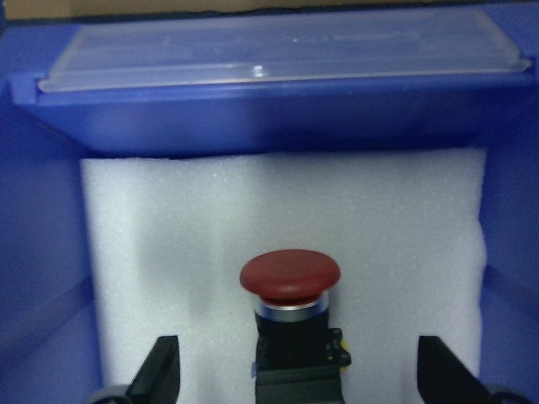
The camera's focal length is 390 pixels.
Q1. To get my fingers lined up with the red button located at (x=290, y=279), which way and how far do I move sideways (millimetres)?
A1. left: 5

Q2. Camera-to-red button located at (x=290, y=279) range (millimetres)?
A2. 140

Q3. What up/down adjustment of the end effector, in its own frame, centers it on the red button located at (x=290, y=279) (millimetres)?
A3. up: 32

